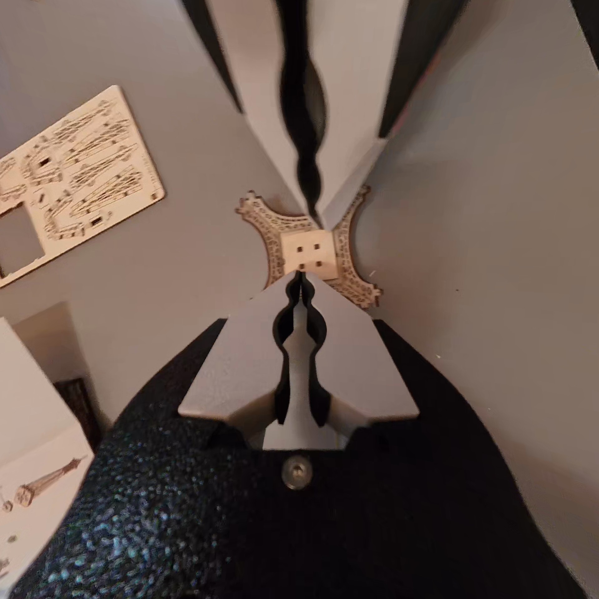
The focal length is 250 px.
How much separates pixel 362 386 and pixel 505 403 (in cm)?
13.9

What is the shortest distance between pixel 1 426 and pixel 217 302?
15.4 cm

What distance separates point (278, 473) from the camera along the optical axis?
0.163ft

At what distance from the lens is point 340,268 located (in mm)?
157

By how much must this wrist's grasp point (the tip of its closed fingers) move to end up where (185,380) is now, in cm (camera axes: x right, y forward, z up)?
(-3.3, -8.0, -3.8)

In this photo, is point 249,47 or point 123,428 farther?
point 249,47

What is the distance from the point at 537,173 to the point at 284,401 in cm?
19.2

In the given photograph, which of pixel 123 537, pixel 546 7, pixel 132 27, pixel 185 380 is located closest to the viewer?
pixel 123 537

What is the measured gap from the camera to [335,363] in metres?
0.079

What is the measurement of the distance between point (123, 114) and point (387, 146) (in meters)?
0.190

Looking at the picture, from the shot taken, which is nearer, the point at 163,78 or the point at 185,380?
the point at 185,380

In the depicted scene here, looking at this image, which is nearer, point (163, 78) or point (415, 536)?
point (415, 536)

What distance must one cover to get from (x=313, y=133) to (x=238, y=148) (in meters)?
0.087

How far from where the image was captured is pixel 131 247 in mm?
187

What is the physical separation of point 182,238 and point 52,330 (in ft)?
0.430

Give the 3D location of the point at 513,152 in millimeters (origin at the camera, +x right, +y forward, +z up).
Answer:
(127, 149, 87)

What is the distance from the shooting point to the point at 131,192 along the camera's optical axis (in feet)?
0.604

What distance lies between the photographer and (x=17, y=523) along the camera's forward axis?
0.505 ft

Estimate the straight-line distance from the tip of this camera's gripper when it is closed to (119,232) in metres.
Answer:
0.144

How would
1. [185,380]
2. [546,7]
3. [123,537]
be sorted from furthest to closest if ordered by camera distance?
[546,7], [185,380], [123,537]

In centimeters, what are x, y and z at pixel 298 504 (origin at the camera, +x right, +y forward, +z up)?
(0.0, 4.6, -3.7)

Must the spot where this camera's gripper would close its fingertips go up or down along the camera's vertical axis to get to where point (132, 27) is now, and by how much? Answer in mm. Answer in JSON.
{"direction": "up", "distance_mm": 182}

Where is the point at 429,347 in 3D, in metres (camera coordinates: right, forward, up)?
(0.082, 0.158, -0.030)

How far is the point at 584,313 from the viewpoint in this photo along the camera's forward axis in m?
0.145

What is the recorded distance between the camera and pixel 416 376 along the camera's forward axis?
0.075 meters

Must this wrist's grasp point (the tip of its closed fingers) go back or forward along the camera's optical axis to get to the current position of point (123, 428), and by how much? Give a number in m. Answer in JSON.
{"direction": "back", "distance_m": 0.092}

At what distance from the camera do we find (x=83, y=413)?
187mm
